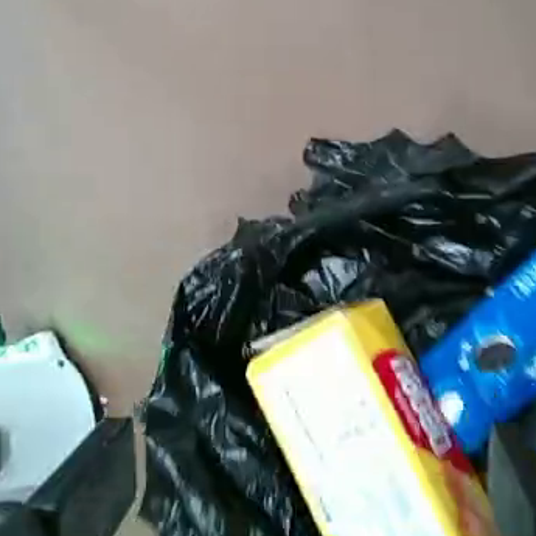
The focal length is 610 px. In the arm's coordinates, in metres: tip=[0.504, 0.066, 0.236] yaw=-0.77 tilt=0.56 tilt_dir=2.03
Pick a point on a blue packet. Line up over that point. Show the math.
Blue packet: at (516, 341)
Spot straight below the gripper: (513, 345)
Error right in the picture ≈ 0.001 m
Error up in the picture ≈ 0.003 m
Picture right, in the arm's axes = (cos(yaw), sin(yaw)) = (cos(-0.77), sin(-0.77)) = (0.718, -0.696)
Picture up, in the arm's axes = (-sin(yaw), cos(yaw)) = (0.696, 0.718)
Move = error right × picture right + error up × picture up = 0.001 × (0.718, -0.696) + 0.003 × (0.696, 0.718) = (0.003, 0.001) m
Target = tip + move = (0.504, 0.066) + (0.003, 0.001) = (0.507, 0.067) m
Distance to move = √(0.003² + 0.001²) = 0.003 m
Lined up to begin with (within 0.02 m)? 0.003 < 0.02, so yes
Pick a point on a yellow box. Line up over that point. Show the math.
Yellow box: at (367, 455)
Spot straight below the gripper: (513, 345)
Error right in the picture ≈ -0.072 m
Error up in the picture ≈ -0.061 m
Picture right, in the arm's axes = (cos(yaw), sin(yaw)) = (cos(-0.77), sin(-0.77)) = (0.718, -0.696)
Picture up, in the arm's axes = (-sin(yaw), cos(yaw)) = (0.696, 0.718)
Move = error right × picture right + error up × picture up = -0.072 × (0.718, -0.696) + (-0.061) × (0.696, 0.718) = (-0.094, 0.006) m
Target = tip + move = (0.504, 0.066) + (-0.094, 0.006) = (0.410, 0.072) m
Distance to move = √((-0.094)² + 0.006²) = 0.094 m
Lined up to begin with (within 0.02 m)? 0.094 ≥ 0.02, so no
